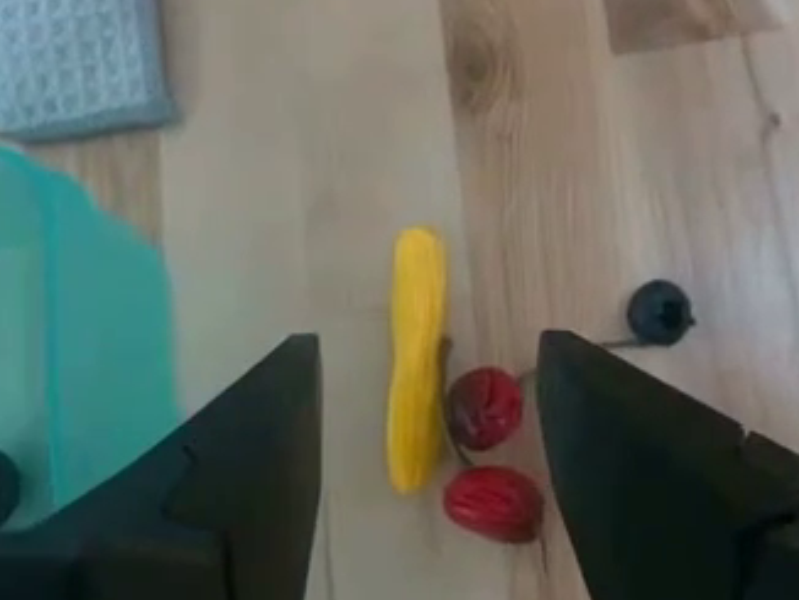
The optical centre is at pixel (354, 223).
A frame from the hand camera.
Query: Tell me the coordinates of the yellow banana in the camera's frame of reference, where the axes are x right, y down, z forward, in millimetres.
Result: (15, 33, 198)
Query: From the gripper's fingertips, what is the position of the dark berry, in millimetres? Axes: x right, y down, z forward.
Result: (62, 1, 78)
